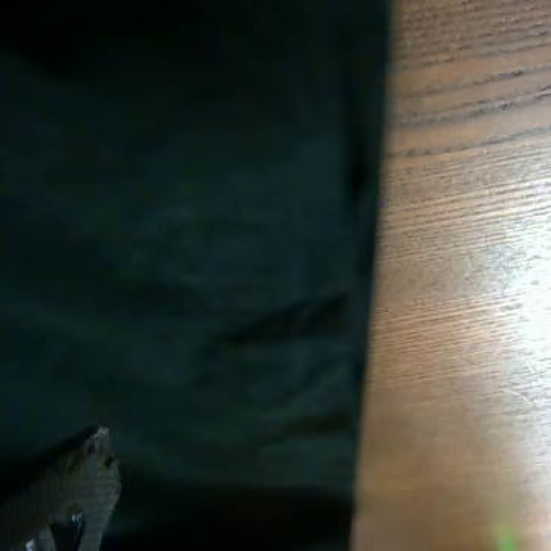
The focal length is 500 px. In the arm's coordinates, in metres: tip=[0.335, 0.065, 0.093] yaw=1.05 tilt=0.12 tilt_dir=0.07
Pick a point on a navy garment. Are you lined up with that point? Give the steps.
Navy garment: pixel (123, 147)
Where the gripper would land: (331, 229)
Offset right in the picture ≈ -0.069 m
Offset up in the picture ≈ 0.031 m
Picture right, in the arm's axes = (cos(yaw), sin(yaw)) = (cos(1.05), sin(1.05)) = (0.498, 0.867)
Picture up, in the arm's axes = (-sin(yaw), cos(yaw)) = (-0.867, 0.498)
Move = offset right × picture right + offset up × picture up = -0.069 × (0.498, 0.867) + 0.031 × (-0.867, 0.498) = (-0.061, -0.044) m
Target = tip + move = (0.335, 0.065) + (-0.061, -0.044) = (0.274, 0.021) m
Distance to move = √((-0.061)² + (-0.044)²) = 0.075 m
Lined up (within 0.02 m)? 0.075 ≥ 0.02, so no
